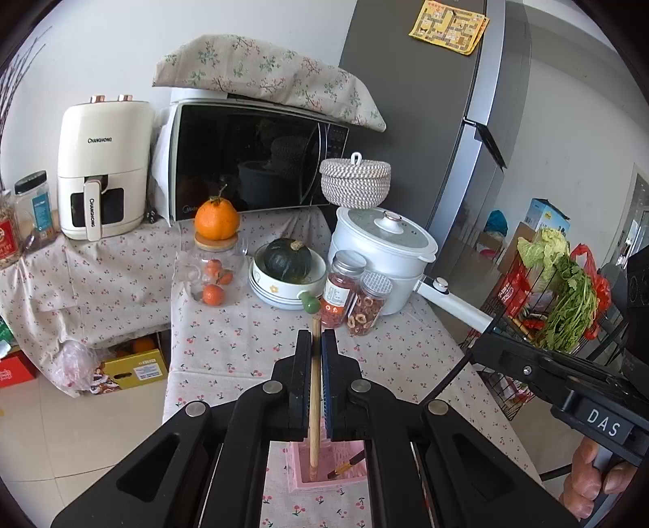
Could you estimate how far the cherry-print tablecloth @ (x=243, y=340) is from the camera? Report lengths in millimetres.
410 millimetres
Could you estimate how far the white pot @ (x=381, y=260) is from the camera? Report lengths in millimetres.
454 millimetres
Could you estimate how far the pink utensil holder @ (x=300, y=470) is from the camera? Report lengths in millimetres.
178 millimetres
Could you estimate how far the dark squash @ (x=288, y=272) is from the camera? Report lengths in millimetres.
477 millimetres
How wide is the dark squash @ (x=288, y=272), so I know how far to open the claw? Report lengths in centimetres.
9.7 centimetres
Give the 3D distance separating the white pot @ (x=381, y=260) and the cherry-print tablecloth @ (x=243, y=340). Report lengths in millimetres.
289 millimetres
